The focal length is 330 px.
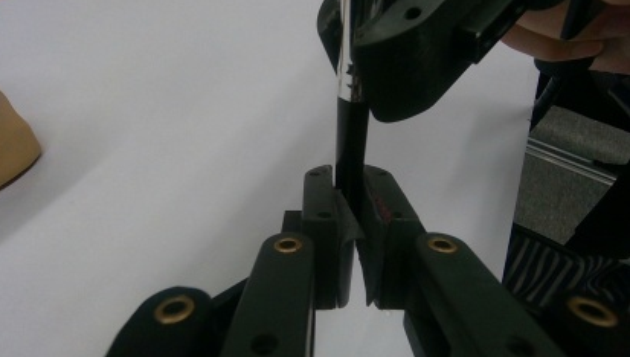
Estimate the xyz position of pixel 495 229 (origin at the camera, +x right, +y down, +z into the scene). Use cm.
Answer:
(11.9, 3.4, 21.9)

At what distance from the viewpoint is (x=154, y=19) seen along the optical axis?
322 millimetres

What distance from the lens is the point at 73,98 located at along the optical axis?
25.2 centimetres

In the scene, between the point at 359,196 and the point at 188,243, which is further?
the point at 188,243

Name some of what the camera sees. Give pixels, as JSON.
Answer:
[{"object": "black handle", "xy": [351, 147]}]

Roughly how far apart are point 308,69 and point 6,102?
8.39 inches

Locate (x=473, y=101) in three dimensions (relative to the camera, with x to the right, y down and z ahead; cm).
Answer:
(13.9, -6.8, 28.9)

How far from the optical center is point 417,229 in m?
0.079

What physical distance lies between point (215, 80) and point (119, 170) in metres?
0.108

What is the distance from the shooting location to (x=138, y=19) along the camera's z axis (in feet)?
1.047

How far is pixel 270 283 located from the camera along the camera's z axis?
0.061 meters

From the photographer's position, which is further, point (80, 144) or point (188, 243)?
point (80, 144)

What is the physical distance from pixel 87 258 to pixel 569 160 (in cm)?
155.9

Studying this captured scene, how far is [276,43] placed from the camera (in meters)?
0.314

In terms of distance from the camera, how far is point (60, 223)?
193 mm

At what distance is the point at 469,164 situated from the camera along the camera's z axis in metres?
0.249

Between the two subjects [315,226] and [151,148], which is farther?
[151,148]

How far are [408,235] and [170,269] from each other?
15.2 cm
